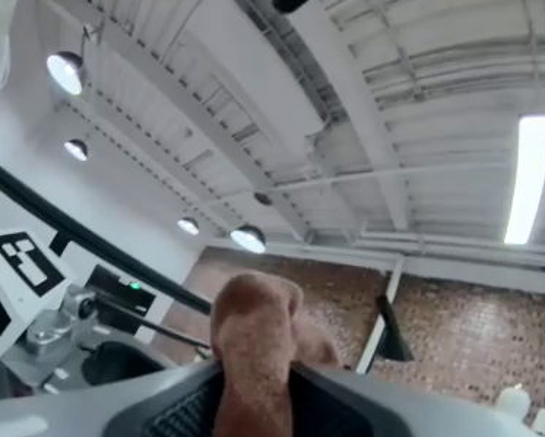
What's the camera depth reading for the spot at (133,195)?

498 cm.

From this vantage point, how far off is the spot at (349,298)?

296 cm.

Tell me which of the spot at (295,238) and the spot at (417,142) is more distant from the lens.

The spot at (295,238).

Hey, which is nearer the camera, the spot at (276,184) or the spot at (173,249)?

The spot at (276,184).

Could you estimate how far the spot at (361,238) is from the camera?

308 cm.

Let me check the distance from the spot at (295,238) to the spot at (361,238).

166 cm.

